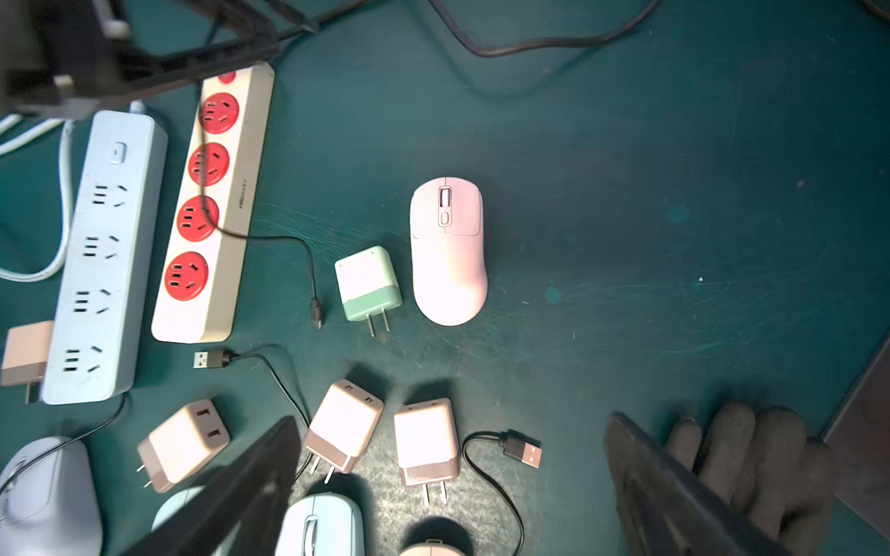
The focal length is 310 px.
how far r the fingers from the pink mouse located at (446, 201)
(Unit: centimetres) ~17.9 centimetres.
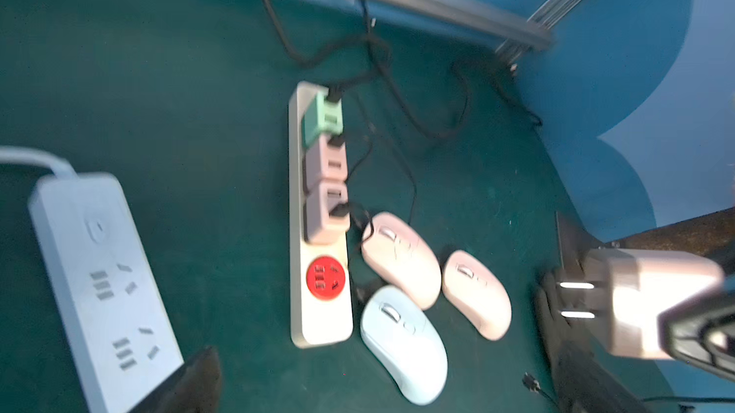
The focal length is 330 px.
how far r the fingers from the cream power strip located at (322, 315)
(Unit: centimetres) ~19.6 centimetres.
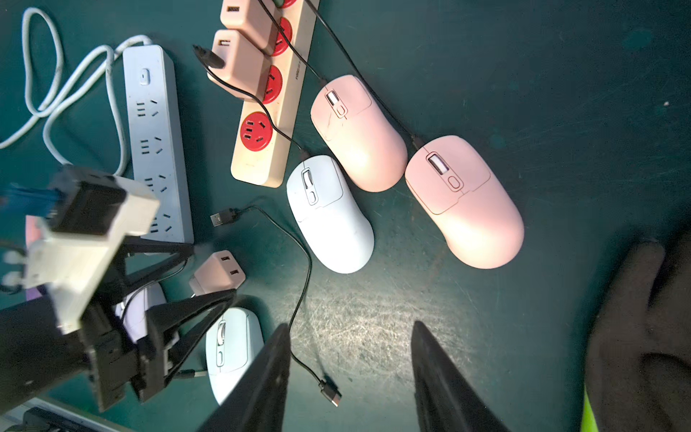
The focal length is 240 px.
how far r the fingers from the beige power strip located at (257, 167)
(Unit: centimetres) ~20.1 centimetres.
